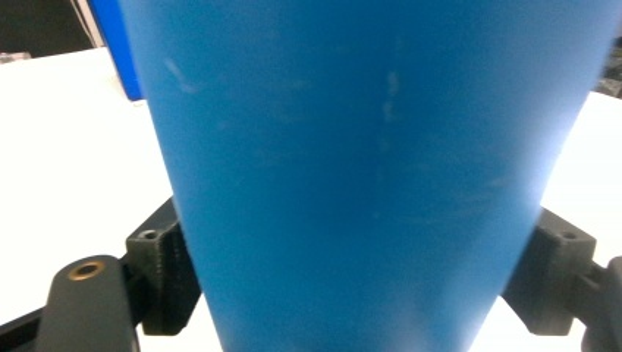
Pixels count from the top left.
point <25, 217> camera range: 18.2 cm.
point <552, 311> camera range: 6.7 cm.
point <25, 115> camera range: 28.6 cm.
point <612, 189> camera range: 19.9 cm.
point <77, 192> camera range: 20.0 cm.
